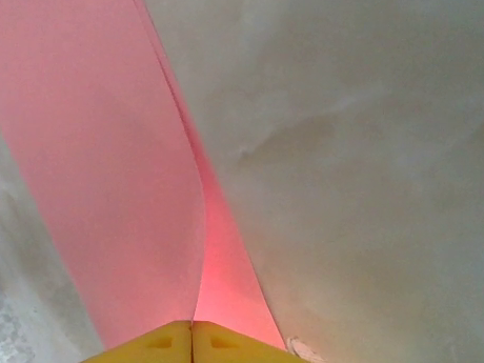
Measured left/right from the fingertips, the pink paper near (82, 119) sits 3.0cm left.
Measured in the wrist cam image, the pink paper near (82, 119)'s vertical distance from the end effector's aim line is 3.9cm up.
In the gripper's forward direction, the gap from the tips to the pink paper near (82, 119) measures 4.4cm.
